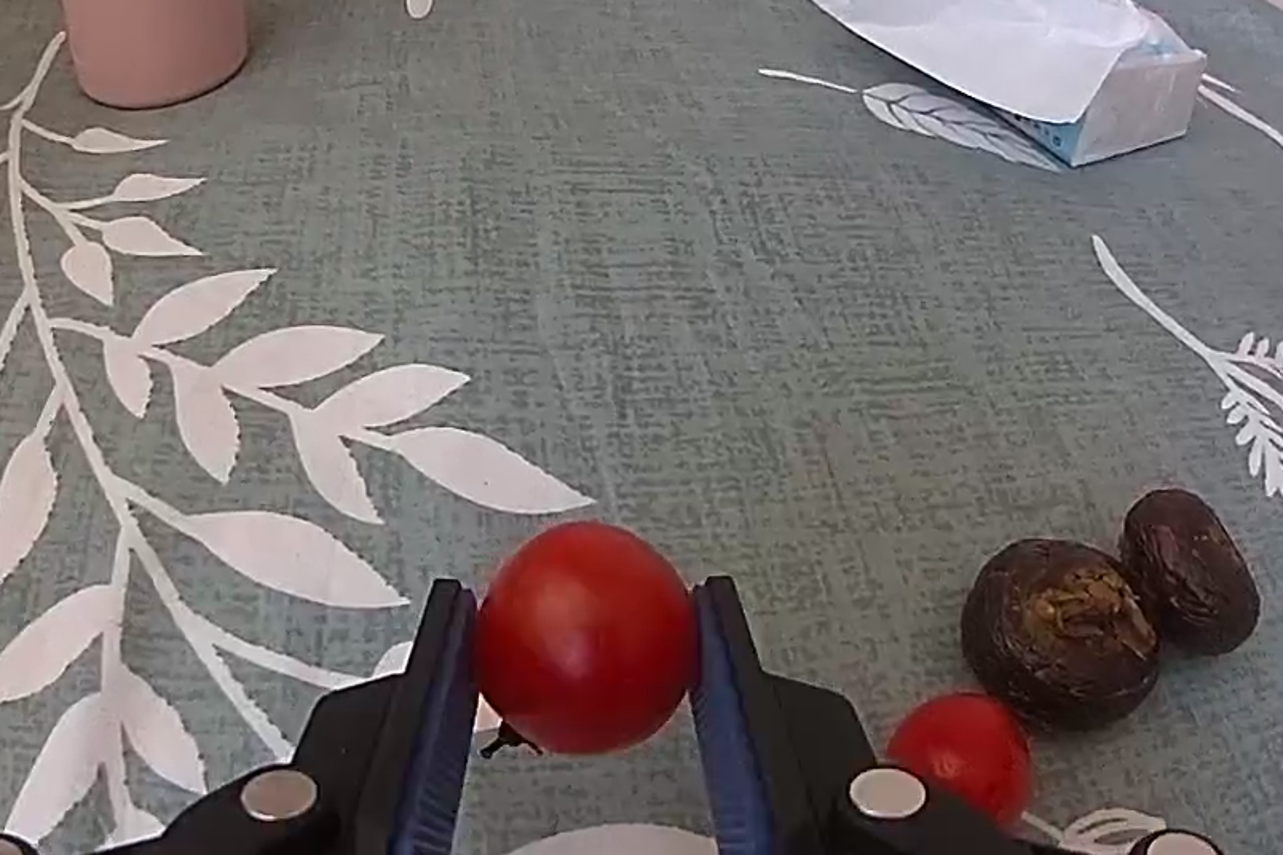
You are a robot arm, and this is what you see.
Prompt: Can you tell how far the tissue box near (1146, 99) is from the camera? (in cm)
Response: 31.0 centimeters

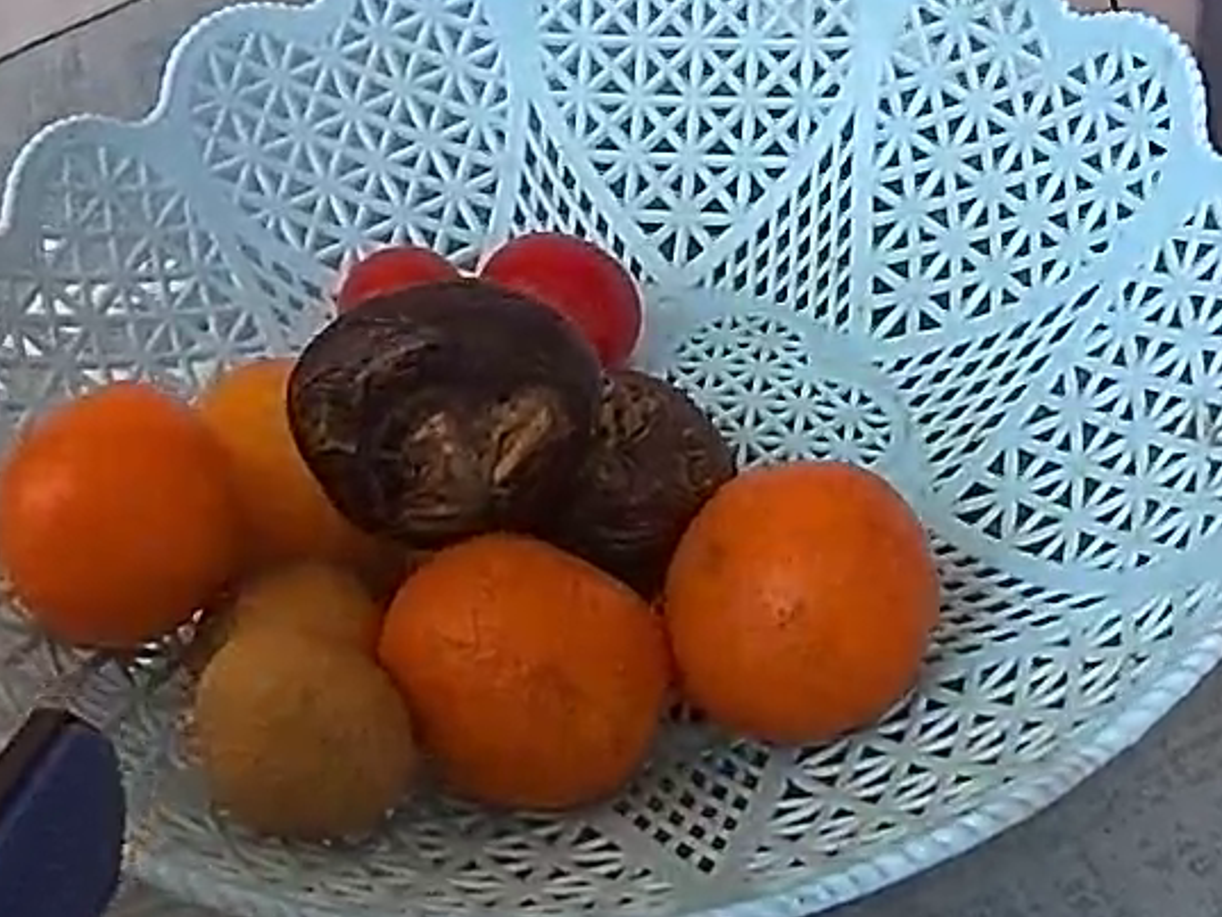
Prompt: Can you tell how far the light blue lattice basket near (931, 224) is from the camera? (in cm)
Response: 25.5 centimeters

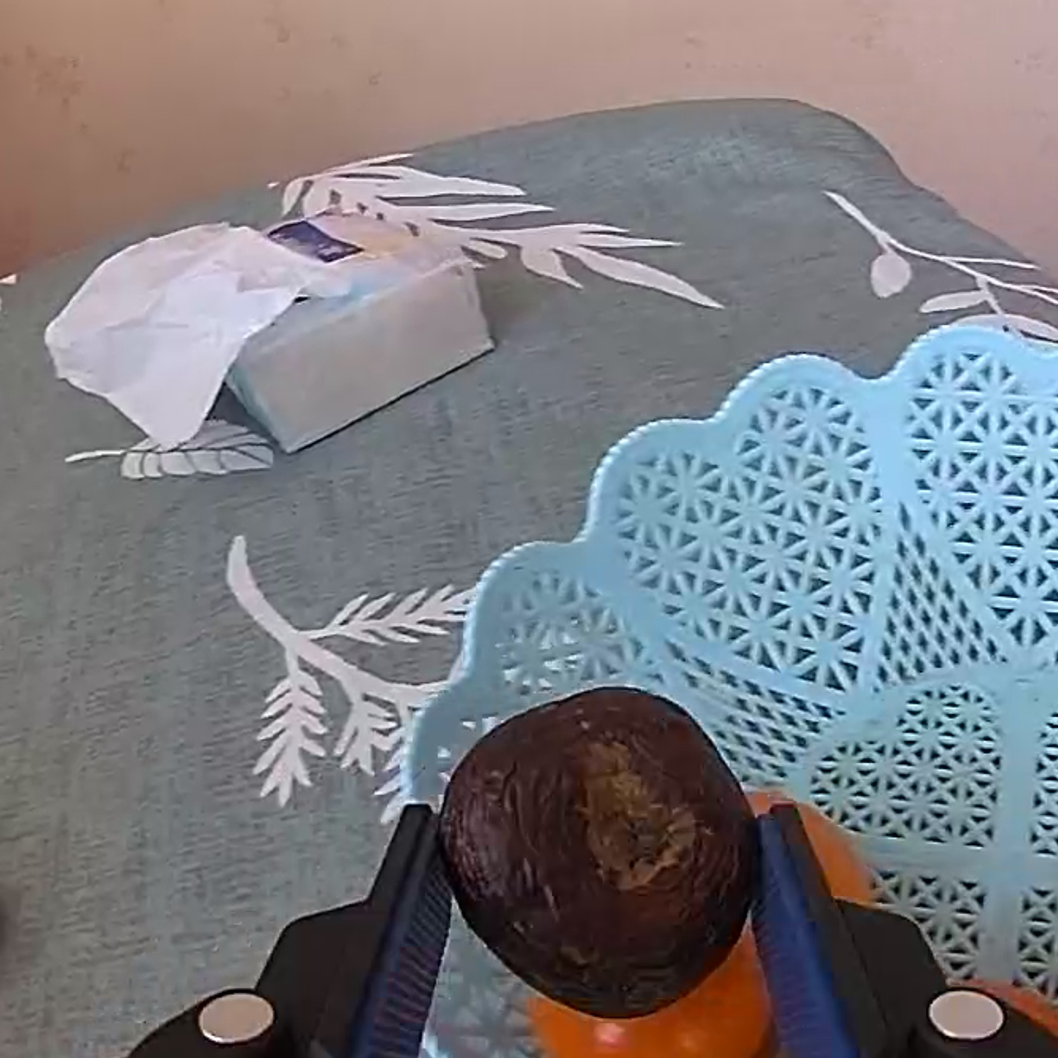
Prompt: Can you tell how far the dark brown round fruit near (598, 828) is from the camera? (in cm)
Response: 11.0 centimeters

